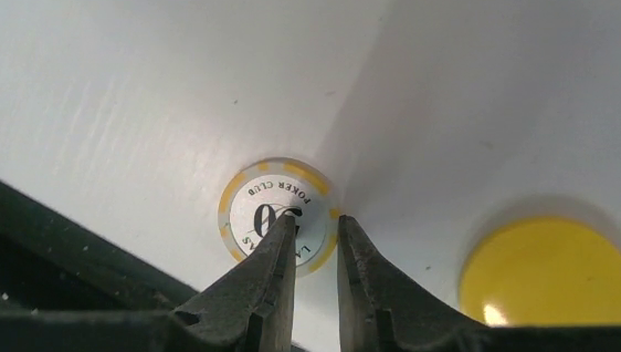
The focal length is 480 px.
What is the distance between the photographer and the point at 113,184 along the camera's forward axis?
16.5 cm

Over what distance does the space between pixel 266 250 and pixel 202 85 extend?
65mm

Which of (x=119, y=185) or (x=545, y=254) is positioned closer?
(x=545, y=254)

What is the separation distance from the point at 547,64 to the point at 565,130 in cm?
1.9

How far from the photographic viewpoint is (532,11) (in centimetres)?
12.7

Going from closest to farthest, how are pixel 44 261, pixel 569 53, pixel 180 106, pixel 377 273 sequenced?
pixel 377 273 < pixel 569 53 < pixel 180 106 < pixel 44 261

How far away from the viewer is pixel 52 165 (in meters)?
0.17

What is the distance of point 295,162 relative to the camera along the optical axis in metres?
0.15

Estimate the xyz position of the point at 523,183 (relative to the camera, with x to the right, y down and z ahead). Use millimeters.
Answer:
(62, 2, 138)

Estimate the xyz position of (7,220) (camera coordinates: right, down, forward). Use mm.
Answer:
(-114, 17, 180)

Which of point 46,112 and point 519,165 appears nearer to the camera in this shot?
point 519,165

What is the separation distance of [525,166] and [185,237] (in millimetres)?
111

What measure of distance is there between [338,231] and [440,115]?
1.78 inches

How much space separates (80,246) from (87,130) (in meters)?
0.04

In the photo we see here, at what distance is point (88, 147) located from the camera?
0.16 meters

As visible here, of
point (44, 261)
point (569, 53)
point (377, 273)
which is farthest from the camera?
point (44, 261)

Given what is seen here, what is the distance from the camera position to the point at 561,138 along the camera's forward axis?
0.436 feet

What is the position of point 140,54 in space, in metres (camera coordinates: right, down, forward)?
(-0.054, -0.038, 0.152)

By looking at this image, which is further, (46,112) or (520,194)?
(46,112)

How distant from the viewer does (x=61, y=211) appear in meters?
0.17

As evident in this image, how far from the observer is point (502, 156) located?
137 millimetres

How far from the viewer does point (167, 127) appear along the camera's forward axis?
156 mm

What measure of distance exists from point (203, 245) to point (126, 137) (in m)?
0.04
